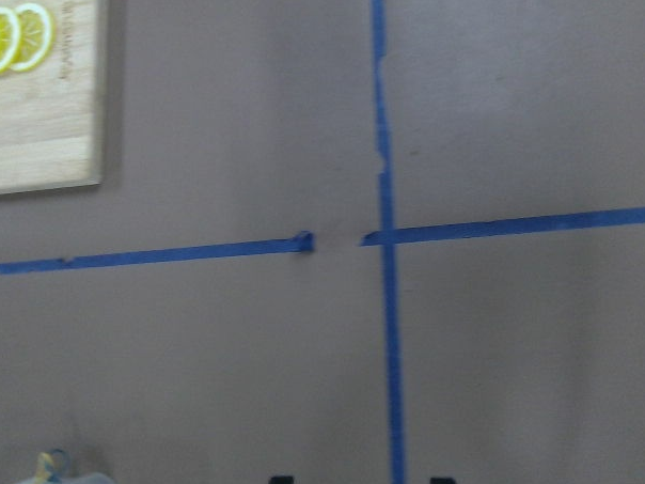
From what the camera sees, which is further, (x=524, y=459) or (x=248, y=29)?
(x=248, y=29)

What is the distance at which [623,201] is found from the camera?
319mm

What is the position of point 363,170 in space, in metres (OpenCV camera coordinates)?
(0.029, -0.051, 0.351)

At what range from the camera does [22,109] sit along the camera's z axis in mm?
404

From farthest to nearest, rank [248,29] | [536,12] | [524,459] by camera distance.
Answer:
[248,29]
[536,12]
[524,459]

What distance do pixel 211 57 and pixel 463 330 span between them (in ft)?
0.902

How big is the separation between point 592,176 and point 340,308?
188 millimetres

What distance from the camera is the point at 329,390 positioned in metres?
0.341

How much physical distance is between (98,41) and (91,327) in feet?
0.753

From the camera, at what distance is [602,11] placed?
1.092 ft

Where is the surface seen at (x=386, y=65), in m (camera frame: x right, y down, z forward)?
(0.046, -0.127, 0.355)

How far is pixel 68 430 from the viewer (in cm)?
37.2

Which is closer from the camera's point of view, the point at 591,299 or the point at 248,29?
the point at 591,299

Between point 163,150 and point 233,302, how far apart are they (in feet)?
0.428

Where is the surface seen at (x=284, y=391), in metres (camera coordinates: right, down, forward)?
(-0.027, 0.105, 0.346)

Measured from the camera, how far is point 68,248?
38.7 cm

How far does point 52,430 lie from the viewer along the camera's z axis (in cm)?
37.4

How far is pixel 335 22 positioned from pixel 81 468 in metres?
0.381

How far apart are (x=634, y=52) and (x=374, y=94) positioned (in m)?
0.174

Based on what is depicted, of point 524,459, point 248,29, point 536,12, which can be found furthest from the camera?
point 248,29

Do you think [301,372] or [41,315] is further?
[41,315]

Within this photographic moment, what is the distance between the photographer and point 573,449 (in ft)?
1.023

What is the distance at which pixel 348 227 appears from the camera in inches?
13.73
